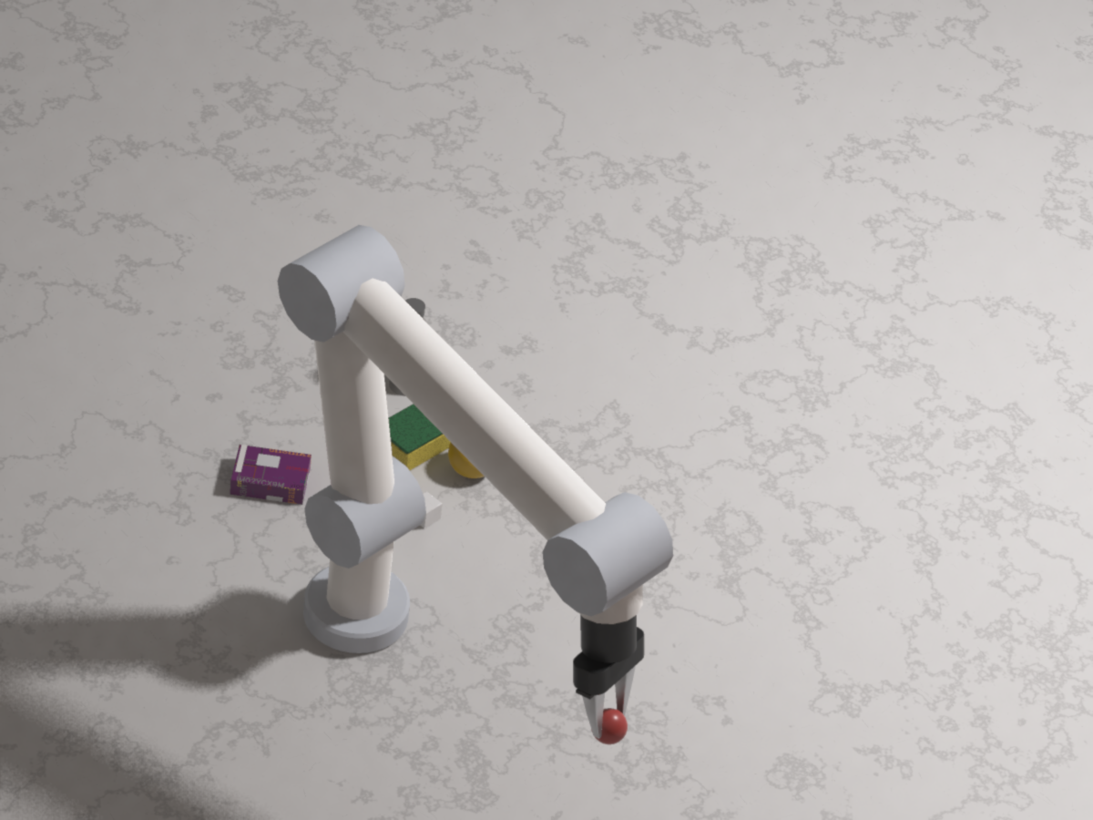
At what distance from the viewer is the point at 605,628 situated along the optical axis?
12.579ft

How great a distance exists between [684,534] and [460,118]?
889 mm

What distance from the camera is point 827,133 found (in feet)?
16.646

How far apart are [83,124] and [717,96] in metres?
0.953

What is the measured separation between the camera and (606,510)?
3.801 m

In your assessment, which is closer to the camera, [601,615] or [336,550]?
[601,615]

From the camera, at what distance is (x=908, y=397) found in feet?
15.293

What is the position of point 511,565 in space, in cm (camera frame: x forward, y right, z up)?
(434.9, -4.5, -19.9)

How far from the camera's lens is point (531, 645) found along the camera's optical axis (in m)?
4.251

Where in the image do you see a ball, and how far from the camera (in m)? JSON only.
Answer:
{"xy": [612, 726], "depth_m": 3.937}

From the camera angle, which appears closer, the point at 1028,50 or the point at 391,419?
the point at 391,419

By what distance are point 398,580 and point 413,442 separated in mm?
248

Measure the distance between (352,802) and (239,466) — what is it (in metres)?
0.556

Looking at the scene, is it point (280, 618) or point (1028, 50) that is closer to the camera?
point (280, 618)

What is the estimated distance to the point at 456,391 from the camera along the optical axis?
12.631 ft

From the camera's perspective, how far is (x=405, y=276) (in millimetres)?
4739

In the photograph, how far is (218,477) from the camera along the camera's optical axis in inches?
173.65

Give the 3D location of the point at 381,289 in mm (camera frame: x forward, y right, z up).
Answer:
(3905, -191, 139)
